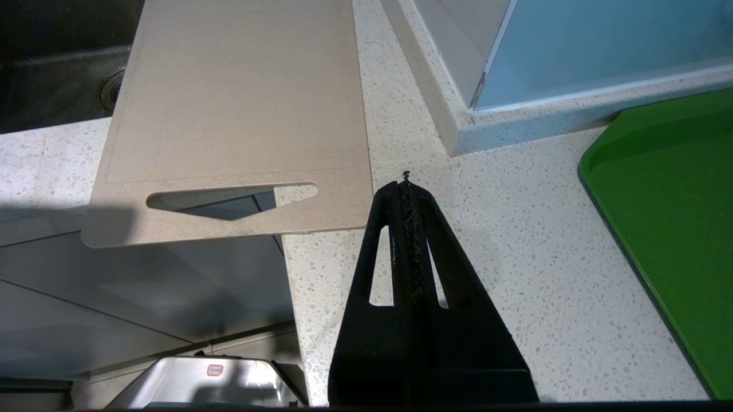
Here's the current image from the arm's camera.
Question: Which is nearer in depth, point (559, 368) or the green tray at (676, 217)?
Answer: Pretty sure it's point (559, 368).

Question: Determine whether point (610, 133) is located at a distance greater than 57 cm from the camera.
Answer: No

